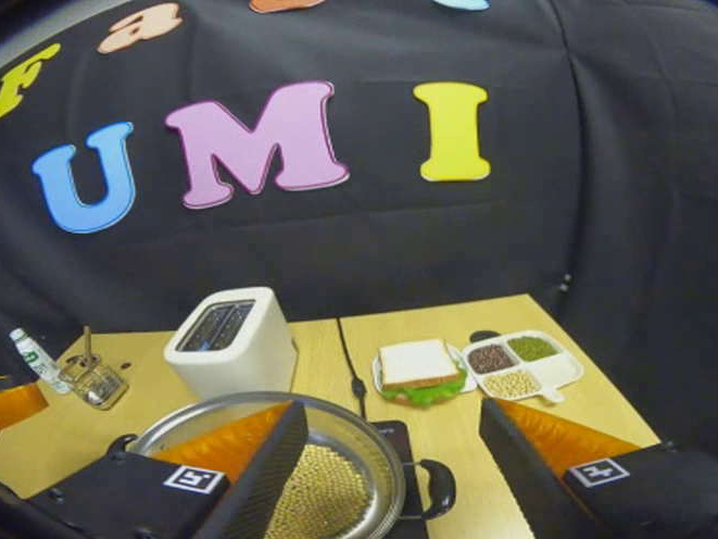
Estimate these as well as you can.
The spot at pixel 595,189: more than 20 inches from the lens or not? yes
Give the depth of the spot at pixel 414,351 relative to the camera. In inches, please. 16.3 inches
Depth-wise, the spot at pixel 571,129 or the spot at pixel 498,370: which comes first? the spot at pixel 498,370
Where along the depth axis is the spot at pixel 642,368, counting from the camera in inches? 21.7 inches
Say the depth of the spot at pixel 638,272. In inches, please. 22.2 inches
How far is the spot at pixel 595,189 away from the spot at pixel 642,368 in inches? 21.3 inches
